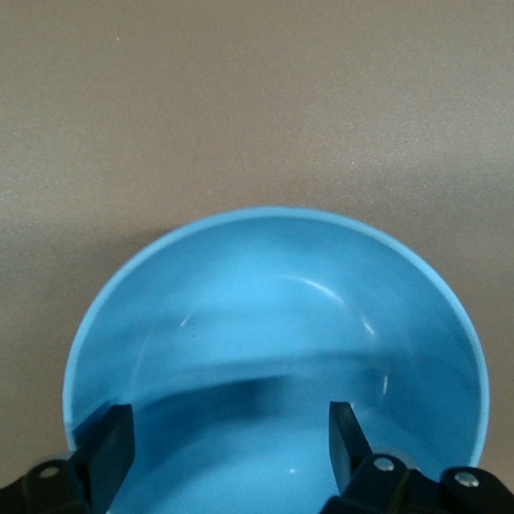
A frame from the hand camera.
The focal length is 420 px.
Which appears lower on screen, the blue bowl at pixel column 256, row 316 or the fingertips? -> the fingertips
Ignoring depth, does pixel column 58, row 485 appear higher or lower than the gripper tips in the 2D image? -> lower
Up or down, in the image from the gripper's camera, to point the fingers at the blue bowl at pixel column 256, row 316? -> up
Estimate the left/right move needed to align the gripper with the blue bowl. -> right: 0.010 meters
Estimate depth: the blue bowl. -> approx. 0.165 meters
